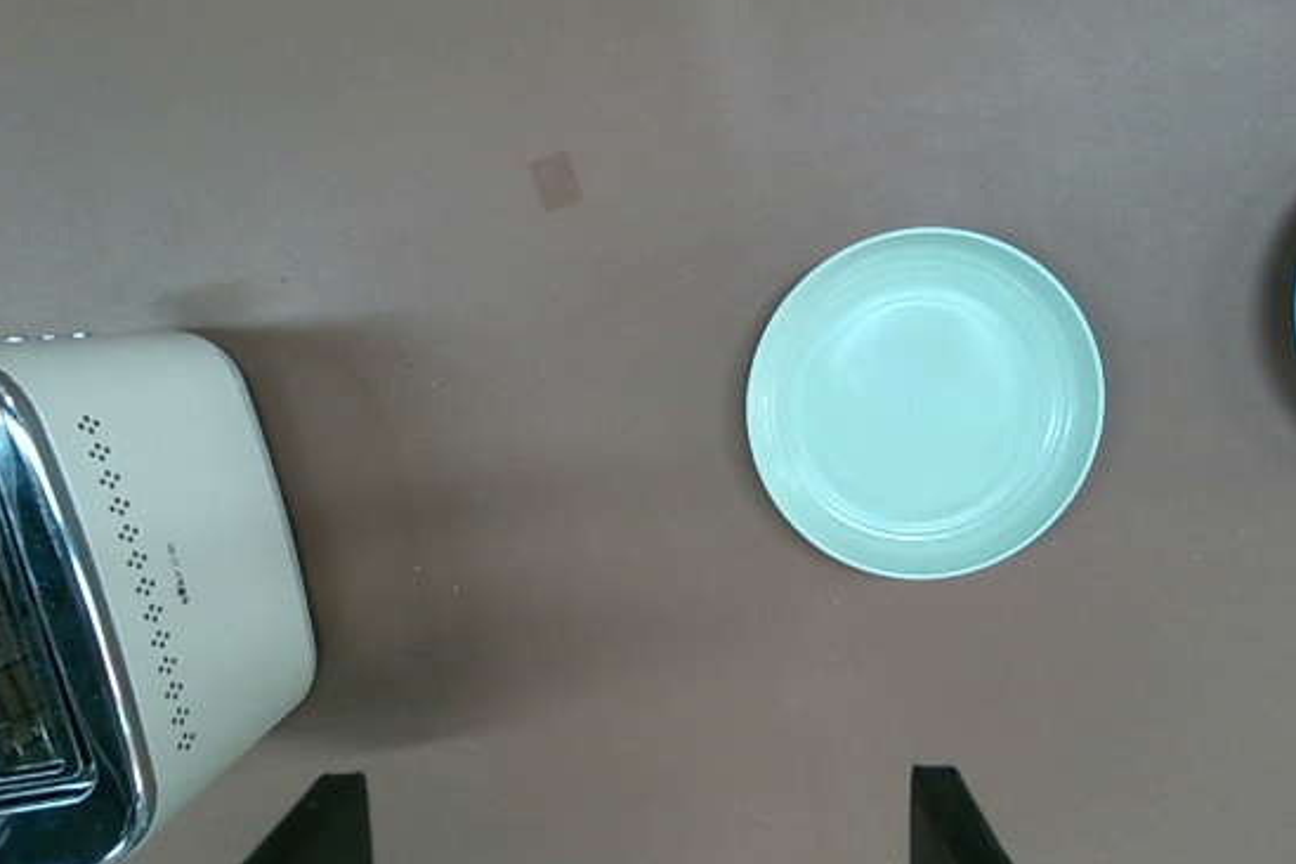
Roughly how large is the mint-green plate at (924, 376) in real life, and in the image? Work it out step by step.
Physical size: about 20.1 cm
Edge pixels: (747, 403), (1103, 403)
Apparent size = 1103 - 747 = 356 px
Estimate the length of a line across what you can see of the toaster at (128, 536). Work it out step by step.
Physical size: about 25.5 cm
Edge pixels: (128, 336), (128, 851)
Apparent size = 851 - 336 = 515 px
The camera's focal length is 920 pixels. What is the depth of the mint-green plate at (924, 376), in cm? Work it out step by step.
Distance from the camera = focal length * physical size / apparent size = 920 * 20.1 / 356 = 51.9 cm
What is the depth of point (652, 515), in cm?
55.9
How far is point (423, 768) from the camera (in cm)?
59.9
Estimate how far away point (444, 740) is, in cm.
59.4
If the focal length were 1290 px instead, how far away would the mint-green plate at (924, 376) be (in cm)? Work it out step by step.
Distance from the camera = focal length * physical size / apparent size = 1290 * 20.1 / 356 = 72.8 cm
